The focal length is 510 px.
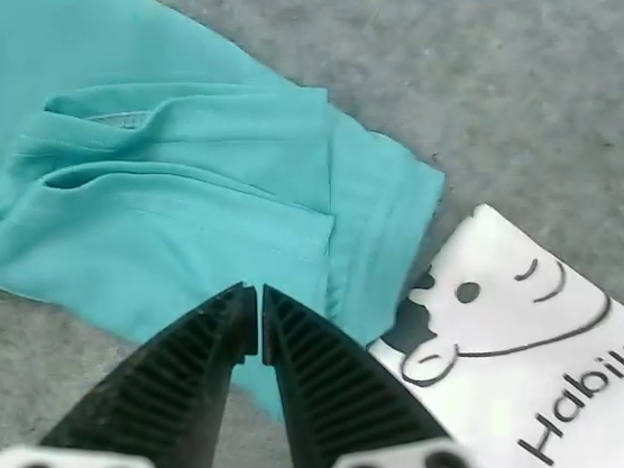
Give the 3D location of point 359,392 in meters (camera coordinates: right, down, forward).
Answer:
(0.009, 0.029, 0.095)

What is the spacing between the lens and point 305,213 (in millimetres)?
181

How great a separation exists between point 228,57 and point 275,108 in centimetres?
2.4

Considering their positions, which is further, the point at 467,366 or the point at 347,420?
the point at 467,366

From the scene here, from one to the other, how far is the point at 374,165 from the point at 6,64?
13.1 centimetres

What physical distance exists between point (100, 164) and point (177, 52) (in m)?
0.046

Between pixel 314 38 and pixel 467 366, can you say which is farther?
pixel 467 366

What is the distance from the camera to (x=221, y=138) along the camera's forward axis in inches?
6.84

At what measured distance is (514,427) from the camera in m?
0.228

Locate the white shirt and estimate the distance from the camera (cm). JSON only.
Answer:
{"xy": [520, 349], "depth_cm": 22.2}

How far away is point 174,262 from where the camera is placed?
0.592 feet

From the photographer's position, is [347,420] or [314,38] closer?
[347,420]

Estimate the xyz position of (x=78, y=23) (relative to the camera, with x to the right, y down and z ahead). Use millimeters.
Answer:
(-79, -71, 169)

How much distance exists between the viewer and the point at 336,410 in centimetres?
9.1

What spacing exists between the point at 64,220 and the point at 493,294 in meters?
0.163

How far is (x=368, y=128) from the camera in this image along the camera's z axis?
204mm

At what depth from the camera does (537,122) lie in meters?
0.217

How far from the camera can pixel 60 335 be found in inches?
7.79
